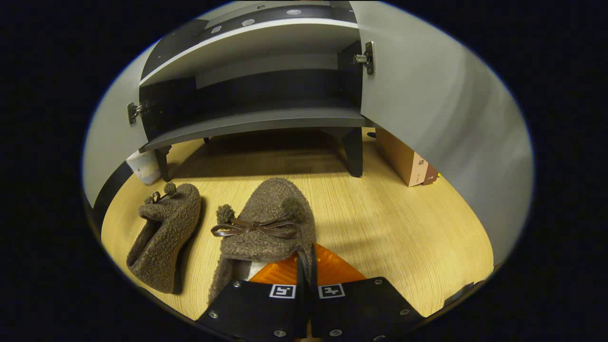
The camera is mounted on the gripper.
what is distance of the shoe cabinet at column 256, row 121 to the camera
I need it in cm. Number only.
20.3
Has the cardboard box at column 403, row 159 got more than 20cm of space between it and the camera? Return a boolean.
true
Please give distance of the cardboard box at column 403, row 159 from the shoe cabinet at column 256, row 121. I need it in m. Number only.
0.279
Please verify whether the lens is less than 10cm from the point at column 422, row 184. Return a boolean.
false
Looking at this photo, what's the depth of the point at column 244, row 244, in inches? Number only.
3.9
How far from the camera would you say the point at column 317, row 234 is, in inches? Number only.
7.4
